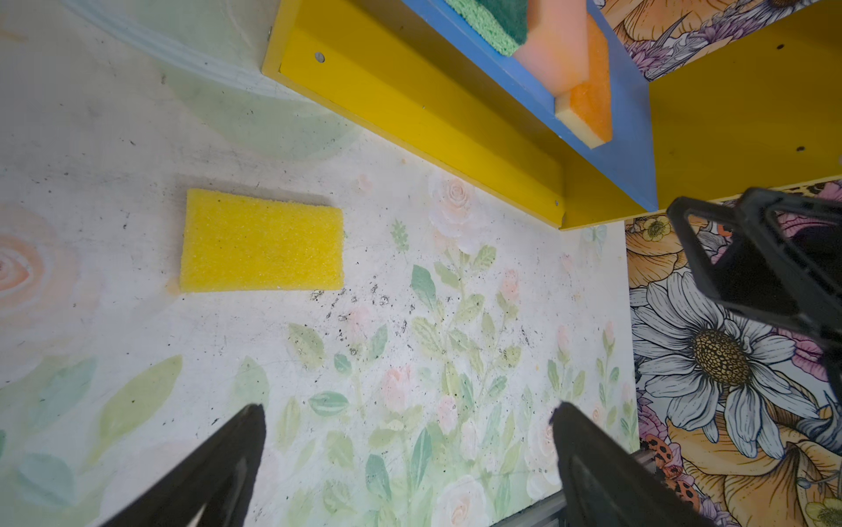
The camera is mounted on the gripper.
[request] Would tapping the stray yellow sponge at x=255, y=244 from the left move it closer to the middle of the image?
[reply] Yes
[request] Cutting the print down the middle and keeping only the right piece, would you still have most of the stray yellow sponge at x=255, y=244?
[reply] No
